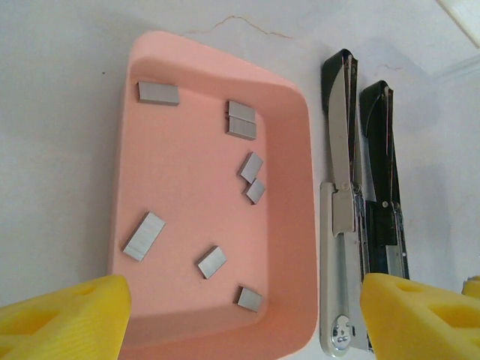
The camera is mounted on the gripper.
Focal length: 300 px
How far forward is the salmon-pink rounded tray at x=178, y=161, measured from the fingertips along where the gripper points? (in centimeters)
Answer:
11.4 cm.
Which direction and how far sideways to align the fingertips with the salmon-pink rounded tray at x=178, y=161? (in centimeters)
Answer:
Left by 4.3 cm.
